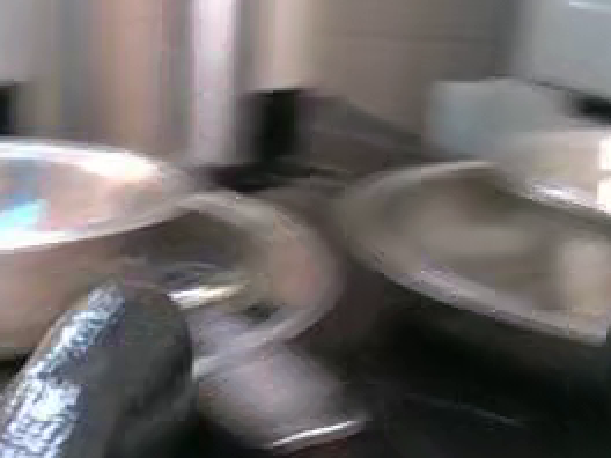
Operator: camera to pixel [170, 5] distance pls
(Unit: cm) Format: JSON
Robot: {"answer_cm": 42.2}
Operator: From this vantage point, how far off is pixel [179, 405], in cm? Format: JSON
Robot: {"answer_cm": 8.6}
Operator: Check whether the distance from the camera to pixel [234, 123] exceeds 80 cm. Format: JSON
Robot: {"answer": false}
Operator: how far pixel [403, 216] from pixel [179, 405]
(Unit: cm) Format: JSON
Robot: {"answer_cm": 25.2}
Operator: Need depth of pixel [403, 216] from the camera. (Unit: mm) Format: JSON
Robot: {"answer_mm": 333}
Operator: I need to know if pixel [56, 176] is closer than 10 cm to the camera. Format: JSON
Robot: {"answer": false}
